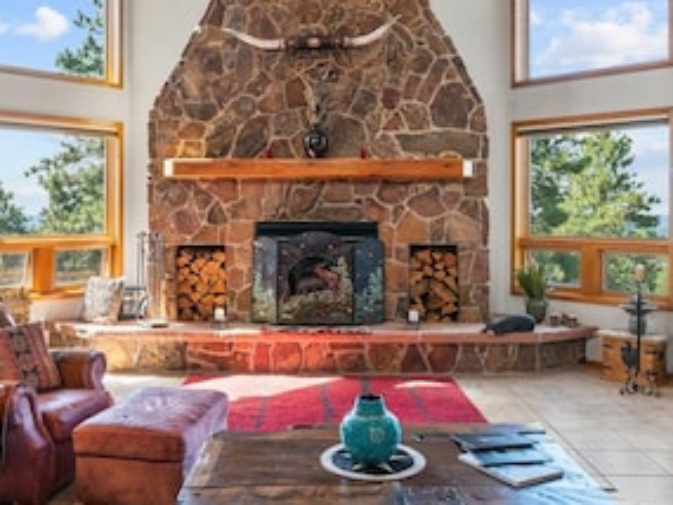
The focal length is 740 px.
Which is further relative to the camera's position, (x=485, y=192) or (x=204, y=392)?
(x=485, y=192)

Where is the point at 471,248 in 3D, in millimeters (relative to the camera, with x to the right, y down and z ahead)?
(1248, -52, 6992)

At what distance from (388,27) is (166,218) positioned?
2.77 m

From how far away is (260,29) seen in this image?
22.7 feet

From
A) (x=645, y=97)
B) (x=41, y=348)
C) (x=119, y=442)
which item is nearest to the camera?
(x=119, y=442)

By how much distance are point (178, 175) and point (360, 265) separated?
1869 millimetres

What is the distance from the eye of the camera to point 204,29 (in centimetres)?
693

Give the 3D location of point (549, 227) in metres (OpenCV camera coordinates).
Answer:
(1.97, -0.25, 6.97)

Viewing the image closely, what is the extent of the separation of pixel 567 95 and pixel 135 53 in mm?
4091

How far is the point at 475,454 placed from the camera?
291 cm

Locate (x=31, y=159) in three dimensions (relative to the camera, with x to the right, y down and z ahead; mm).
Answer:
(-2769, -858, 6639)

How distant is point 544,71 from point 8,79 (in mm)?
4848

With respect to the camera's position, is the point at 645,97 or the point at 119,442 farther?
the point at 645,97

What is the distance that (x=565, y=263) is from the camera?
22.8 ft

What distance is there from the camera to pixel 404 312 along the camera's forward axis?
7011 millimetres

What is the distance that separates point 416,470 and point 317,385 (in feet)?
11.0

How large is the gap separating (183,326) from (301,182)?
5.57 feet

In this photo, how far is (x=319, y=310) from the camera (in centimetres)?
682

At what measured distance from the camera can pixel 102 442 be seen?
3.53 m

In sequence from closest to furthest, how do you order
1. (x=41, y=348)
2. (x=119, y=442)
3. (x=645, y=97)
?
1. (x=119, y=442)
2. (x=41, y=348)
3. (x=645, y=97)

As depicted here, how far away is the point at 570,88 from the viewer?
6.64 meters

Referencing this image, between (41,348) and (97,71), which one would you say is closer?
(41,348)

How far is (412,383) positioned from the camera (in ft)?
20.0
